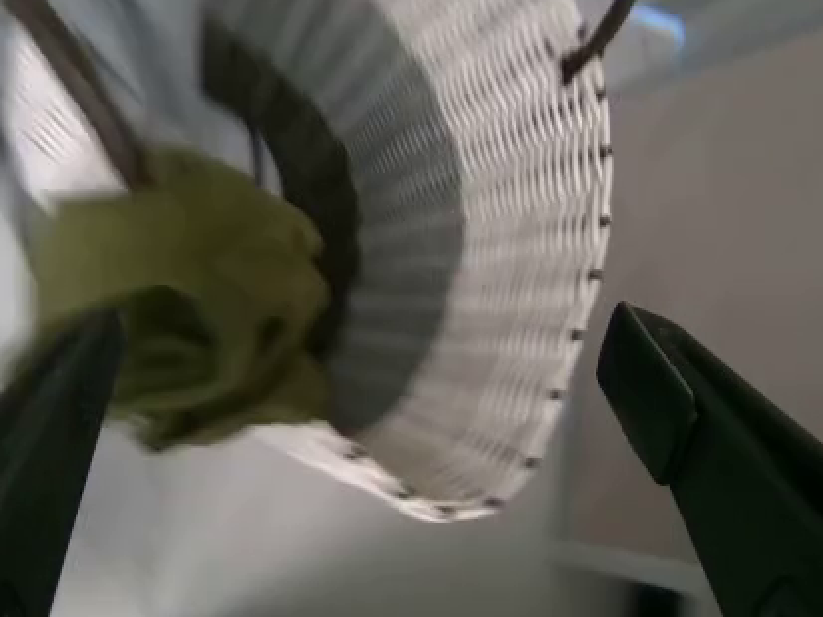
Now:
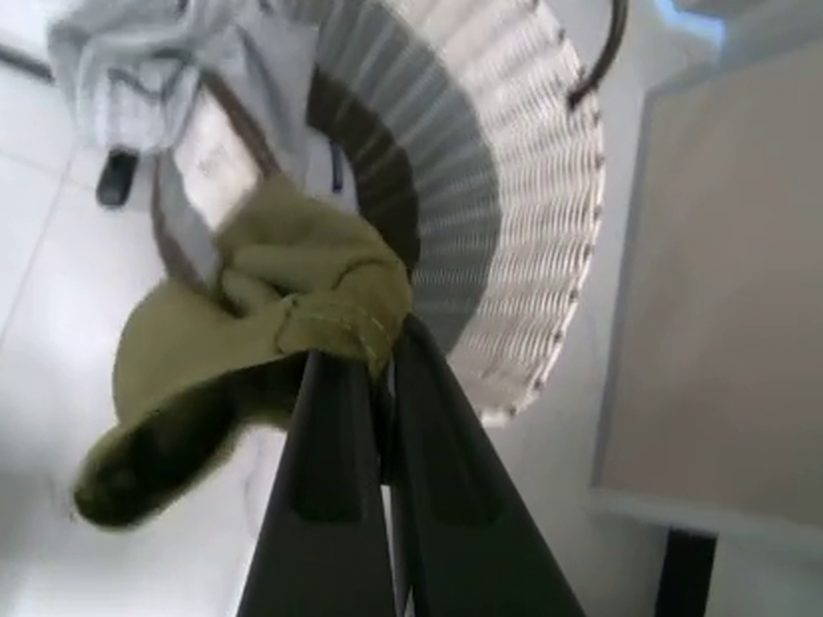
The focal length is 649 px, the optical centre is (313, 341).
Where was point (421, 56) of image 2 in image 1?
[361, 14]
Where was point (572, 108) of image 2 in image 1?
[567, 80]
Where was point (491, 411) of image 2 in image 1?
[471, 502]
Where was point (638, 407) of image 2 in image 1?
[603, 443]
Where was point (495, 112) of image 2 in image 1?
[458, 85]
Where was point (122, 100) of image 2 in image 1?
out of view
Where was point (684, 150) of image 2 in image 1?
[647, 154]
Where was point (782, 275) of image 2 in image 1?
[764, 296]
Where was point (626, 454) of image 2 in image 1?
[590, 498]
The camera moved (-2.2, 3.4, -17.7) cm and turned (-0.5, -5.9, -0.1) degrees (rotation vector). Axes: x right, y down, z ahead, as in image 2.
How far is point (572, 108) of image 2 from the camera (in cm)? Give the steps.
Match in image 1: (567, 80)
Lens distortion: small
Without the rotation = (567, 80) rotated by (0.5, 5.9, 0.1) degrees = (649, 61)
Shift in x = 649 − 572 = 77 px
Pixels from centre = 649 − 313 = 336 px
Depth = (focal length × move right − pixels from centre × move ahead) ÷ shift = (649 × (-2.2) − 336 × (-17.7)) ÷ 77 = (-1427.8 − (-5947.2)) ÷ 77 = 4519.4 ÷ 77 = 58.7 cm
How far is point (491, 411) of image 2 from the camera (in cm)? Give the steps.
Match in image 1: (471, 502)
Lens distortion: small
Without the rotation = (471, 502) rotated by (0.5, 5.9, 0.1) degrees = (543, 501)
Shift in y = 501 − 411 = 90 px
Pixels from centre = 501 − 341 = 160 px
Depth = (focal length × move down − pixels from centre × move ahead) ÷ shift = (649 × 3.4 − 160 × (-17.7)) ÷ 90 = (2206.6 − (-2832)) ÷ 90 = 5038.6 ÷ 90 = 56.0 cm
